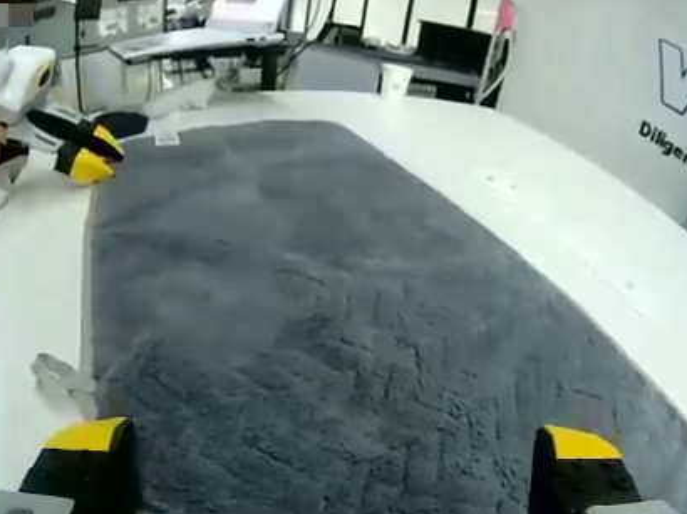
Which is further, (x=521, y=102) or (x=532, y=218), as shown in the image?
(x=521, y=102)

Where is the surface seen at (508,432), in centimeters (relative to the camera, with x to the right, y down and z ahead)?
(8.6, 8.9, 15.2)

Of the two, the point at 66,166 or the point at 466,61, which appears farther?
the point at 466,61

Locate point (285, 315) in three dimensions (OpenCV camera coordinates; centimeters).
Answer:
(-3.3, 3.3, 19.8)

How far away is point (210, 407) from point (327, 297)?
9.8 centimetres

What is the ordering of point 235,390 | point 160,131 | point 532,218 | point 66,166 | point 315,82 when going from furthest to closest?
point 315,82
point 160,131
point 532,218
point 66,166
point 235,390

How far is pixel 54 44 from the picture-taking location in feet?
8.83

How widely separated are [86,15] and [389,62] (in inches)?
109.00

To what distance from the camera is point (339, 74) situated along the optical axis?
7.729ft

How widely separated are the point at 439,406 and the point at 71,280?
0.25 metres

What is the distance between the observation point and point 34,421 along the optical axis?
112 millimetres

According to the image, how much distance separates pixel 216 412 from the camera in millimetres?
142

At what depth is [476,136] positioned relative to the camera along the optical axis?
63.0 cm

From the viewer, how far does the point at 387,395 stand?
164 mm

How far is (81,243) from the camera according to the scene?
0.22 metres

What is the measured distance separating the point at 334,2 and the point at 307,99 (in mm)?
5626

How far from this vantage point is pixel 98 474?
62mm

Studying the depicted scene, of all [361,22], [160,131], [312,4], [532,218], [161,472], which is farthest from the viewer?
[312,4]

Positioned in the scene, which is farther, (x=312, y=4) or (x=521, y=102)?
(x=312, y=4)

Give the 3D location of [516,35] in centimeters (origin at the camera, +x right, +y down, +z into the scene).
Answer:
(134.4, -168.4, 208.7)

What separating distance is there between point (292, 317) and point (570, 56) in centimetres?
280.8

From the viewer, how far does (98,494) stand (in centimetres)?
5.6

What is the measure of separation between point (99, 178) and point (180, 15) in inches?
213.07
